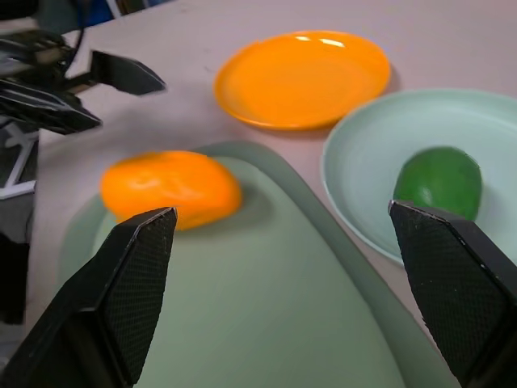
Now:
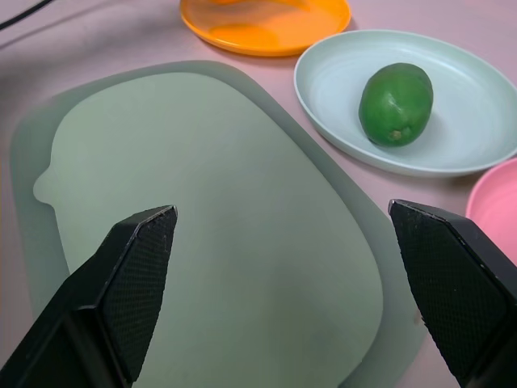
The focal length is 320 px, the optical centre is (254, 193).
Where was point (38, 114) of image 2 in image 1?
[87, 210]
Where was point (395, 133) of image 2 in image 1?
hidden
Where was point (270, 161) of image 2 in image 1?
[293, 262]
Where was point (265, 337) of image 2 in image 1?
out of view
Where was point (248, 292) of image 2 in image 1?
out of view
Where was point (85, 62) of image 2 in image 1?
[130, 150]
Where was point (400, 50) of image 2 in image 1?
[448, 112]
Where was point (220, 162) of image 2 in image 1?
[243, 263]
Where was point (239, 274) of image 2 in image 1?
out of view
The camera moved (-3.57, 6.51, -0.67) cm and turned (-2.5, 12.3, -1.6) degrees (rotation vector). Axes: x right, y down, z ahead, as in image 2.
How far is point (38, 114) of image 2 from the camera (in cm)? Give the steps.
Same point in image 1: (87, 210)
Lens distortion: small
Corrected for the turn = (87, 210) rotated by (2.5, -12.3, 1.6) degrees = (-13, 191)
Shift in y = 191 - 114 = 77 px
Pixels from centre = 191 - 193 = -2 px
Depth = (focal length * move down - pixels from centre * move ahead) / shift = (320 * 6.51 - (-2) * (-0.67)) / 77 = (2083.2 - 1.34) / 77 = 2081.86 / 77 = 27.0 cm
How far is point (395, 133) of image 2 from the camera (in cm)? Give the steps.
Same point in image 1: hidden, so can't triangulate
Depth ≈ 24.4 cm
